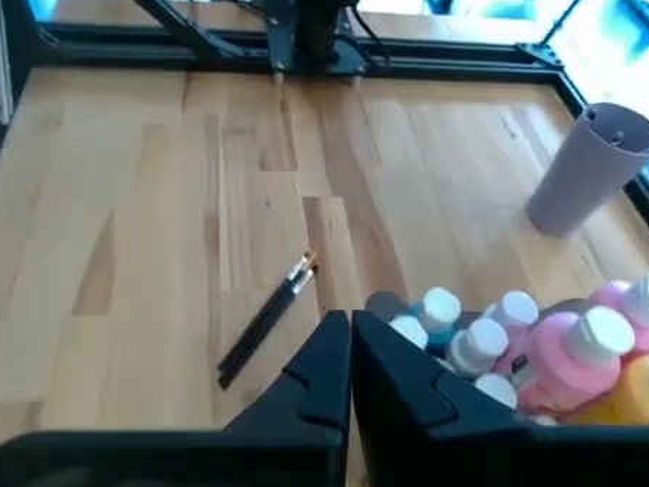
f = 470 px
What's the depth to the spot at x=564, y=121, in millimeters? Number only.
657
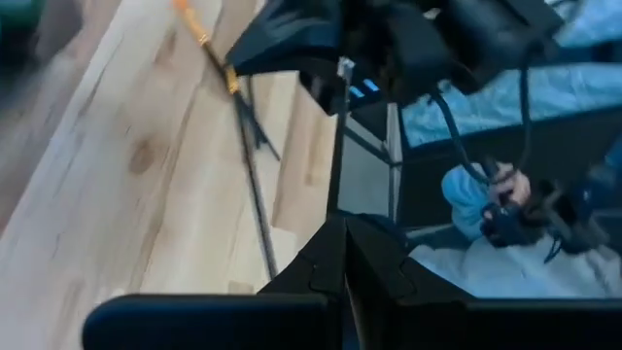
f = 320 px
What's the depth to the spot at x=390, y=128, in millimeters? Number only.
2332
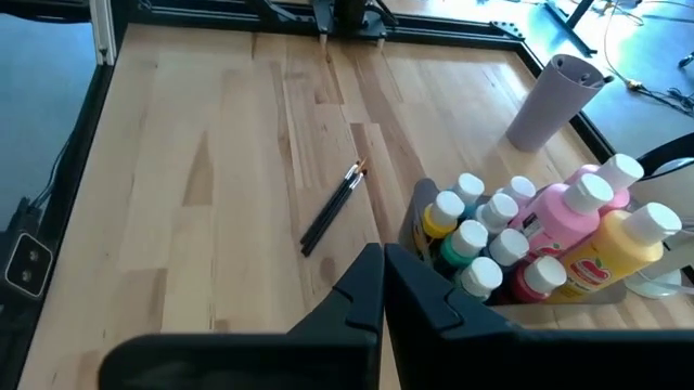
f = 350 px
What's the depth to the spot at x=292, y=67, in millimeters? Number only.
556
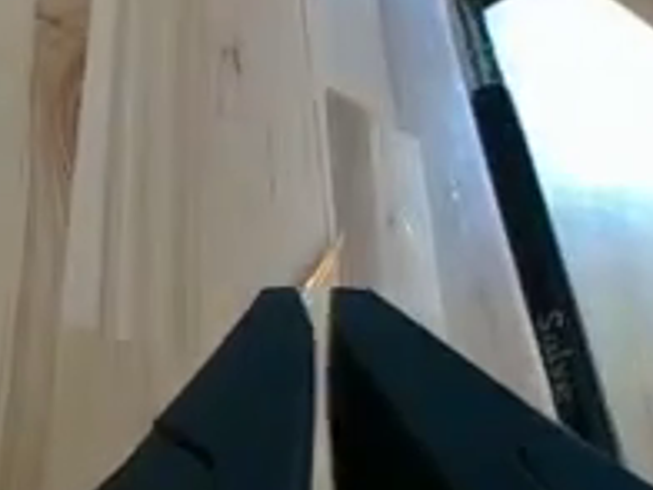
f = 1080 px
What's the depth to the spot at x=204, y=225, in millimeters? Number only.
276
